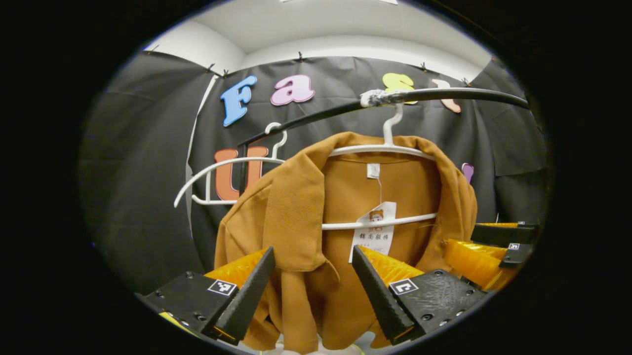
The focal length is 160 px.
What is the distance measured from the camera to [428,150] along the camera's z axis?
145 millimetres

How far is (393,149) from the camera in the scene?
15.5 centimetres

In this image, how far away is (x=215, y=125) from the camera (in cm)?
65.5

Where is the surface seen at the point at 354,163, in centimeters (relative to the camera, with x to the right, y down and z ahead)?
(4.4, -2.2, 16.6)

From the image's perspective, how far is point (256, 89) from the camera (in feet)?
2.108

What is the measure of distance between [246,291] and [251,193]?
4.27 inches

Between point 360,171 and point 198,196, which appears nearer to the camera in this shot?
point 360,171

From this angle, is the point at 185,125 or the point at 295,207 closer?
the point at 295,207

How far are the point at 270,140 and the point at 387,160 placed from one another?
1.890 feet

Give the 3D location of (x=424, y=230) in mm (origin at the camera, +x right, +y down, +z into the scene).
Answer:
(138, 68, 154)

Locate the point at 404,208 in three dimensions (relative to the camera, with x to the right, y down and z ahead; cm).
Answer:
(10.5, 3.5, 16.0)

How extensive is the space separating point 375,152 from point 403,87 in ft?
2.322

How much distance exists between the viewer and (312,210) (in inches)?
5.61

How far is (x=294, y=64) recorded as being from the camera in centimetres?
62.9

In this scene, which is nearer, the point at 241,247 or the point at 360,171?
the point at 241,247

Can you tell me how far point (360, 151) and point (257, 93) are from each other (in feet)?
2.458

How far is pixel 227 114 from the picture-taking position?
651 millimetres

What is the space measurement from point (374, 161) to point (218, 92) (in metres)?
0.984

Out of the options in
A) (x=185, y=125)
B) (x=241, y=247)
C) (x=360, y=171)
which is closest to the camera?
(x=241, y=247)

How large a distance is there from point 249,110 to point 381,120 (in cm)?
60.8

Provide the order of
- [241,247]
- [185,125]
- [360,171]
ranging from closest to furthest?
[241,247]
[360,171]
[185,125]

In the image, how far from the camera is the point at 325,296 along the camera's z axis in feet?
0.487

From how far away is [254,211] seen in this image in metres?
0.148
